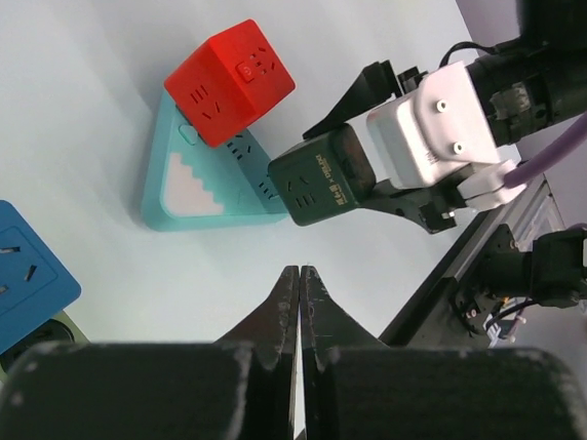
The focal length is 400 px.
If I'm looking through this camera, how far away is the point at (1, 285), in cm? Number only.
18.1
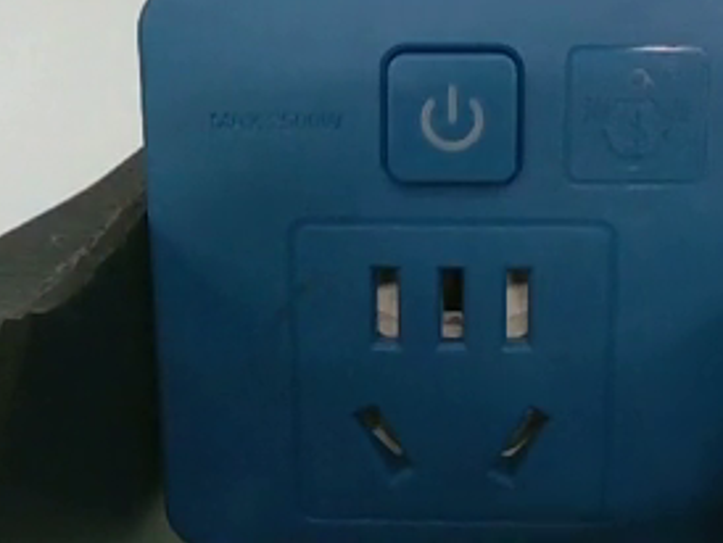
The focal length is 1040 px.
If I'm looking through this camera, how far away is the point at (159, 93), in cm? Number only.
10.3
